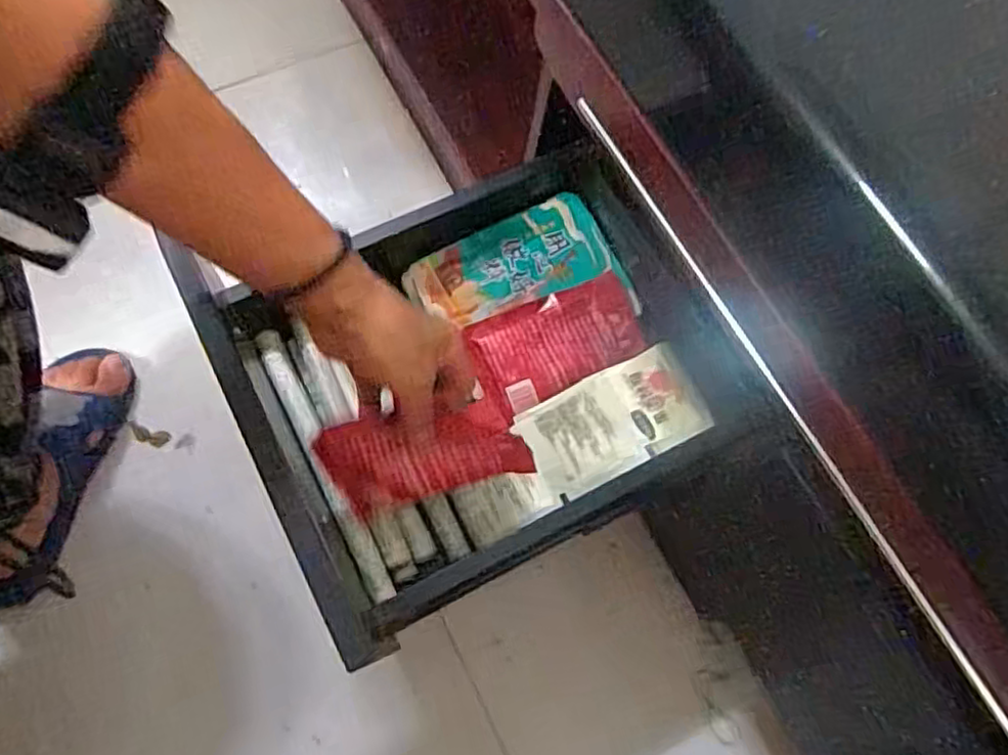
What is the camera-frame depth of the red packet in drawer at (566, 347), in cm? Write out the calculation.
Edge pixels: (478, 379), (635, 305)
True span across the line of sight: about 13.5 cm
Span in pixels = sqrt((635 - 478)^2 + (379 - 305)^2) = 174 px
Focal length: about 690 px
Depth = focal length * true span / span in pixels = 690 * 13.5 / 174 = 53.5 cm
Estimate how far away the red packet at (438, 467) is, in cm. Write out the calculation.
Edge pixels: (328, 479), (521, 436)
True span across the line of sight: about 12.8 cm
Span in pixels = sqrt((521 - 328)^2 + (479 - 436)^2) = 198 px
Depth = focal length * true span / span in pixels = 690 * 12.8 / 198 = 44.6 cm
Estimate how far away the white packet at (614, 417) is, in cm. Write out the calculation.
Edge pixels: (532, 491), (703, 404)
True span across the line of sight: about 13.6 cm
Span in pixels = sqrt((703 - 532)^2 + (491 - 404)^2) = 192 px
Depth = focal length * true span / span in pixels = 690 * 13.6 / 192 = 48.9 cm
